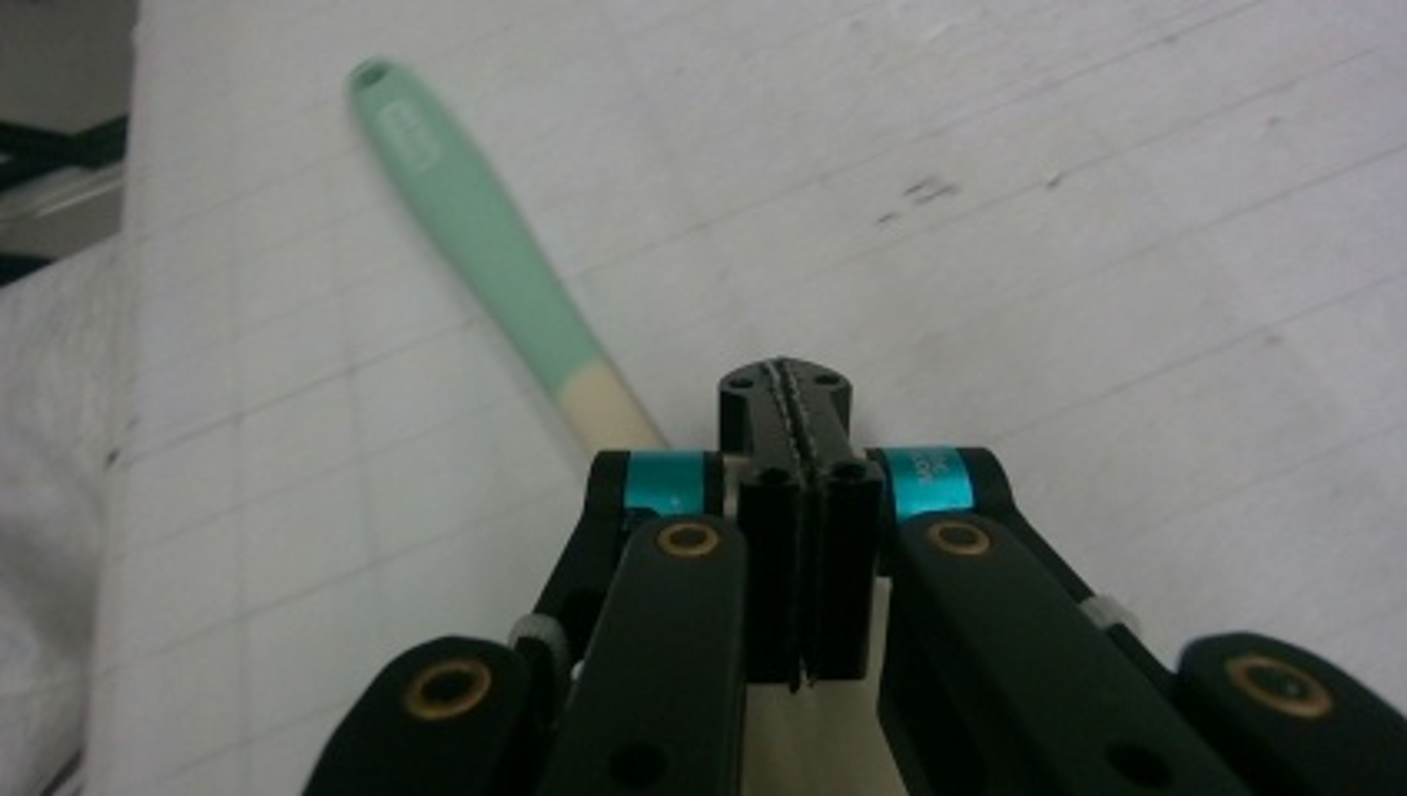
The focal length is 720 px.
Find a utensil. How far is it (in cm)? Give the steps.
Position in the image: (479, 213)
Edge pixels: (467, 284), (534, 242)
Span in pixels = sqrt((534 - 467)**2 + (284 - 242)**2) = 79 px
Actual span ~ 1.5 cm
Distance = focal length * actual span / span in pixels = 720 * 1.5 / 79 = 13.7 cm
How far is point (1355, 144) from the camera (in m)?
0.12
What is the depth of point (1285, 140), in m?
0.12
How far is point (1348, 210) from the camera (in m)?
0.11
